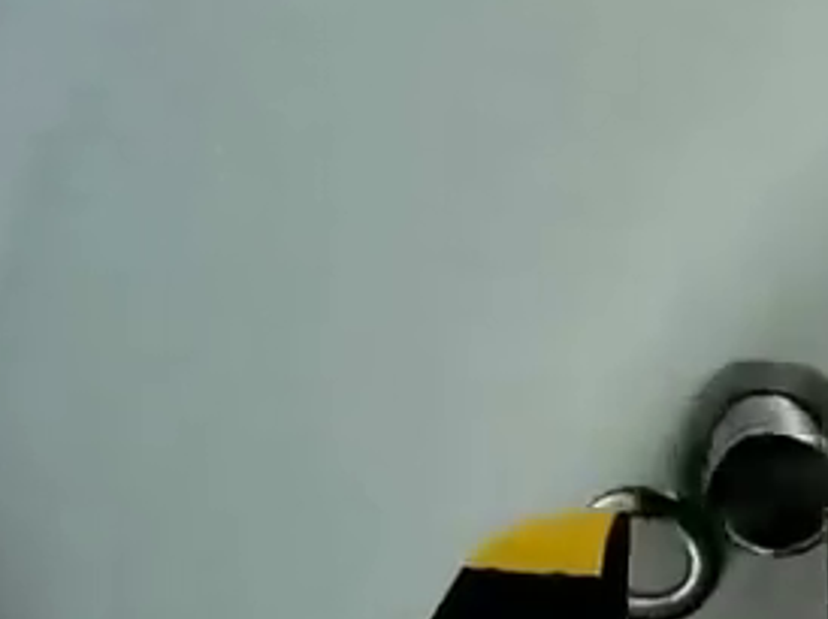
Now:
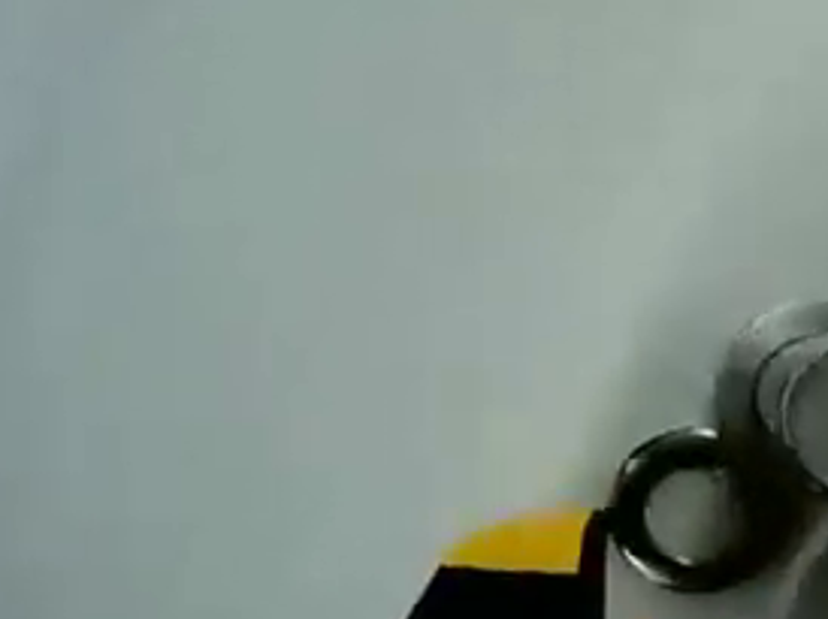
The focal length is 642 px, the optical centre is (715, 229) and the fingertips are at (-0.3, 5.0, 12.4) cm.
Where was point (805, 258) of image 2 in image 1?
[790, 320]
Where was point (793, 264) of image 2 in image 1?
[778, 324]
